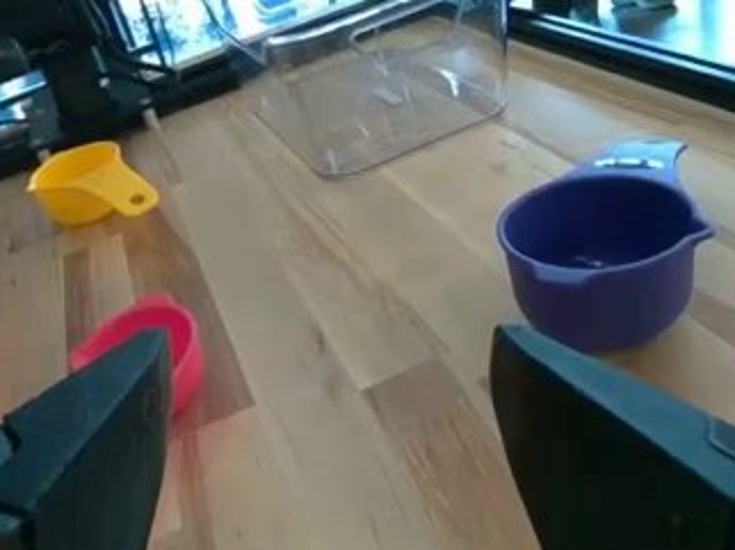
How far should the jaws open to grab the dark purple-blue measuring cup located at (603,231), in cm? 7.4 cm
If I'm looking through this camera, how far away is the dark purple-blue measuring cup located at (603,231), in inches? 13.1 in
